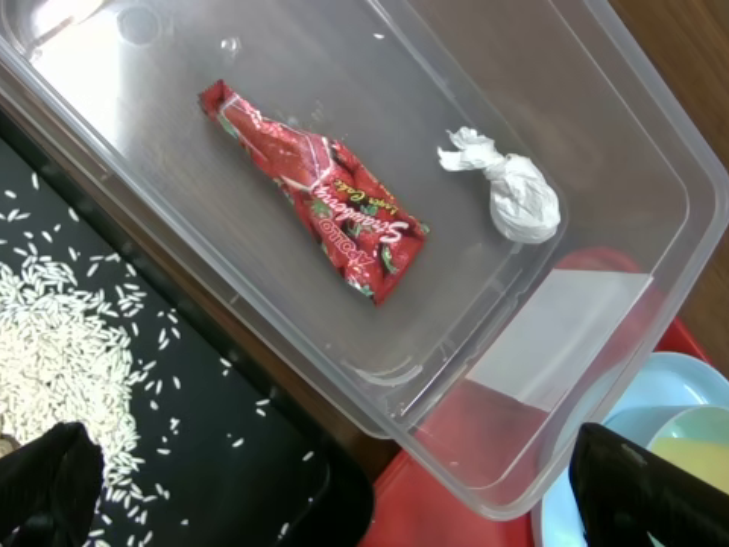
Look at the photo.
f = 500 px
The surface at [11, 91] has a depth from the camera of 21.7 centimeters.
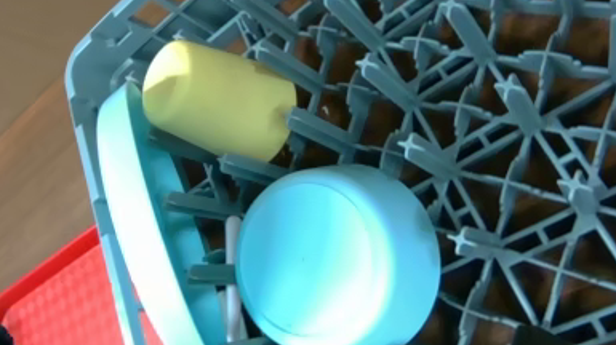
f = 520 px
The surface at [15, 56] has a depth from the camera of 53.4 centimeters.
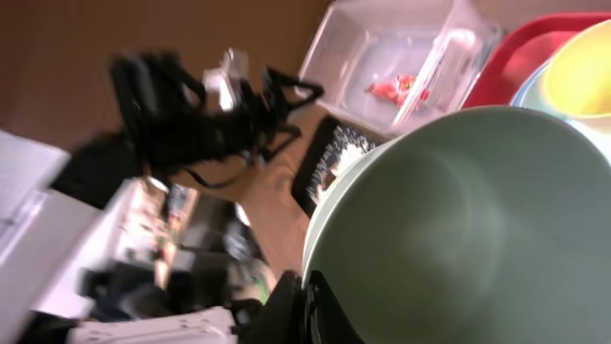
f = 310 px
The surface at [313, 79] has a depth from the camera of 62.5 centimeters.
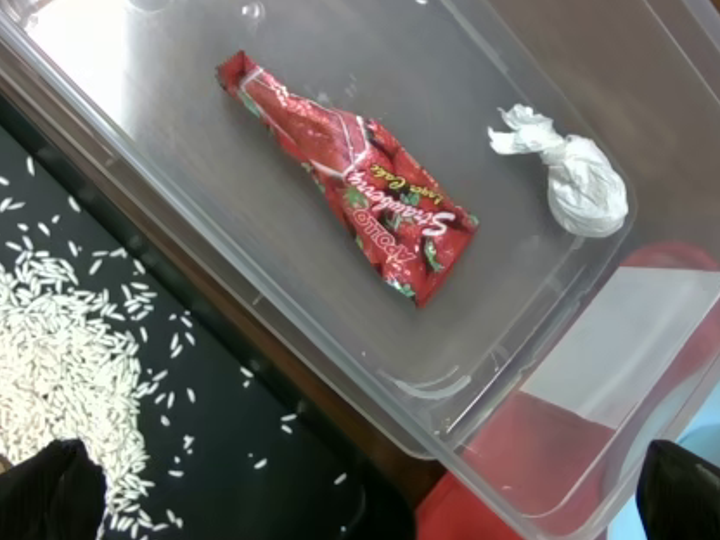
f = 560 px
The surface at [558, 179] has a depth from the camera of 27.8 centimeters.
